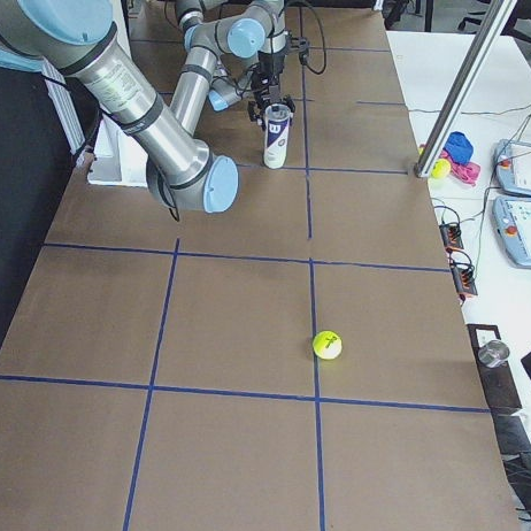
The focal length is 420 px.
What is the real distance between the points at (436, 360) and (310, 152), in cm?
81.8
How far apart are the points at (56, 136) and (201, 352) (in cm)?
92.3
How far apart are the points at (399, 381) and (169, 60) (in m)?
1.596
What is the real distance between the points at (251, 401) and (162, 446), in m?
0.224
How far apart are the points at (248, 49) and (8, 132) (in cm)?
70.8
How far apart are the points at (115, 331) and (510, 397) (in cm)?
100.4
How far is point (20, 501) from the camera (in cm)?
88.3
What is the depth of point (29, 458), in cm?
93.2
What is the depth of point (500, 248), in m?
1.392
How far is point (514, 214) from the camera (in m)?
1.449
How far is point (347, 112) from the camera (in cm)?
164.9
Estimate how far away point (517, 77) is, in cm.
197.5
